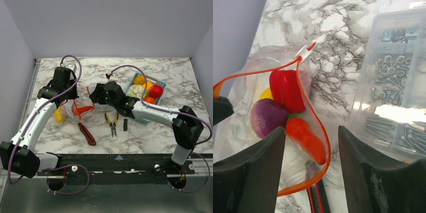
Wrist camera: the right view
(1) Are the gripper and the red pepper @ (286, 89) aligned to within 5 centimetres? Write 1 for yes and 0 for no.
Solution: 0
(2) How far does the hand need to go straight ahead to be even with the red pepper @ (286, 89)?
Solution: 14.4 centimetres
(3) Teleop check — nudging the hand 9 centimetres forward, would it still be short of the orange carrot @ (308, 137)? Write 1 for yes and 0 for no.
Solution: 0
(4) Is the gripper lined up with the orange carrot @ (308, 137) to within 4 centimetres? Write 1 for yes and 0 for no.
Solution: 0
